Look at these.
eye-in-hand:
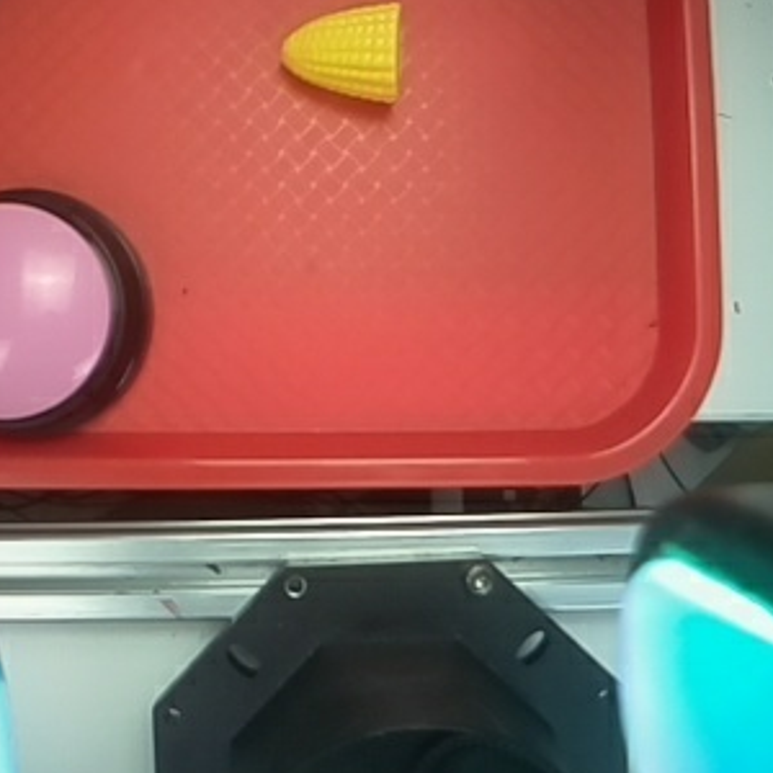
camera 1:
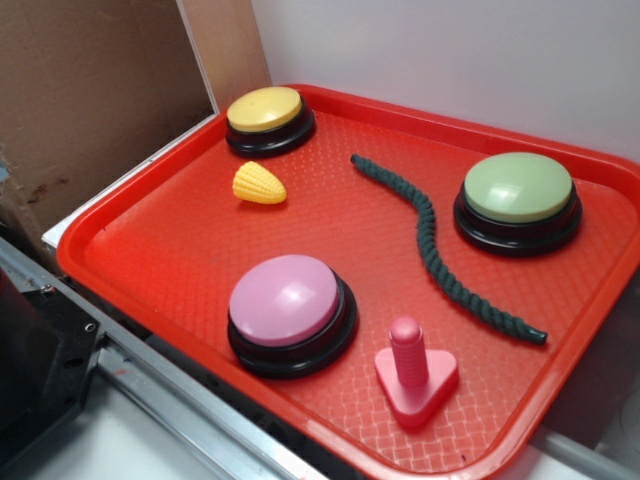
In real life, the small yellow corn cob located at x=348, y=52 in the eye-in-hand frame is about 4.3cm long.
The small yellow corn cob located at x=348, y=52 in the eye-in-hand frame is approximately 2.8cm in width.
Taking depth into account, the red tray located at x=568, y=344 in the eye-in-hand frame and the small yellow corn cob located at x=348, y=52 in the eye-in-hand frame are 12.9cm apart.
